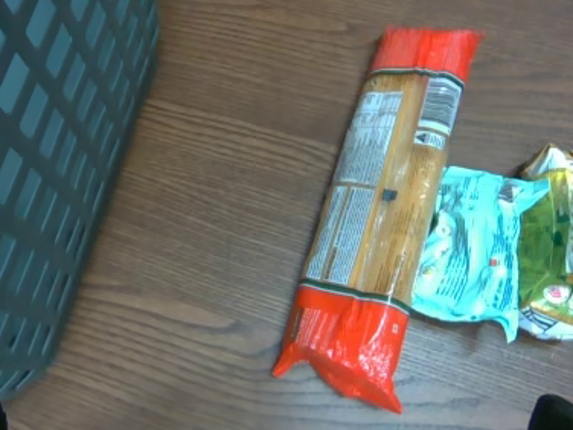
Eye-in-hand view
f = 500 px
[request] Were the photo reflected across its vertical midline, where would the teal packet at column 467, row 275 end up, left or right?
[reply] Left
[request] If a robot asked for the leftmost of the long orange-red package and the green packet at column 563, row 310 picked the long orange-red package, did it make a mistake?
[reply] No
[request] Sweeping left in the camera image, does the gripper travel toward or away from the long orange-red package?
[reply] Away from
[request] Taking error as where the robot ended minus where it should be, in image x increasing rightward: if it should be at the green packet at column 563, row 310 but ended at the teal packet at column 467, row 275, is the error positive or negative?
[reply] Negative
